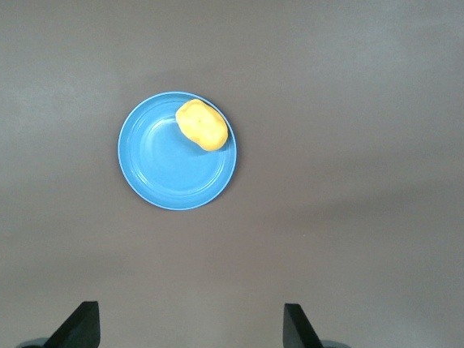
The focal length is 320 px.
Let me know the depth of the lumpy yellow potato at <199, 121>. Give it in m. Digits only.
0.485
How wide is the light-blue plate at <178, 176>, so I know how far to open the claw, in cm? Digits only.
20.3
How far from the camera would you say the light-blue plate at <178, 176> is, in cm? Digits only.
55.7
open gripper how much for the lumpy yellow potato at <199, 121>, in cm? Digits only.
6.2
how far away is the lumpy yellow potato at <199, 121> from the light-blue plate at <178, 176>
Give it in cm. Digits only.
11.6
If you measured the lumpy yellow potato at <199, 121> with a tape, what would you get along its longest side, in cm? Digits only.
8.7
